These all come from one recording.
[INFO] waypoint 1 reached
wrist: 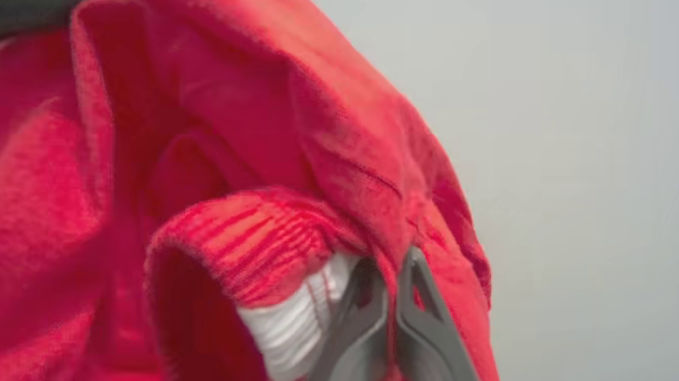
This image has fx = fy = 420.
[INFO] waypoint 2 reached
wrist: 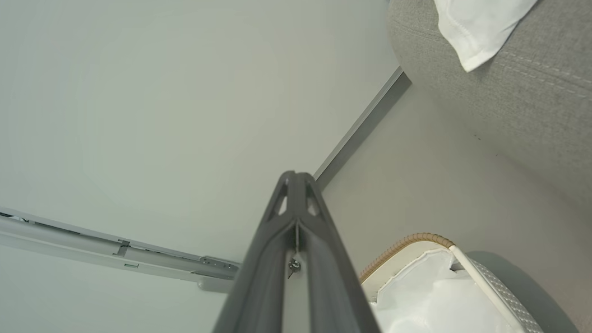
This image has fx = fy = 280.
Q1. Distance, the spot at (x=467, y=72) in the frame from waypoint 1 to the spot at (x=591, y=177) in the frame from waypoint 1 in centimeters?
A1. 21.2 centimeters

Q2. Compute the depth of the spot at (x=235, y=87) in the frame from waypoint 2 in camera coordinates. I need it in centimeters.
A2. 59.4 centimeters

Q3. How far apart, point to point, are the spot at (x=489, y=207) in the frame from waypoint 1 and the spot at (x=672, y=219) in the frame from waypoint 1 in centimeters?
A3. 22.4 centimeters

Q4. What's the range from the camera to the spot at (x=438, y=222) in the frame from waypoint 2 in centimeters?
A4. 50.9 centimeters

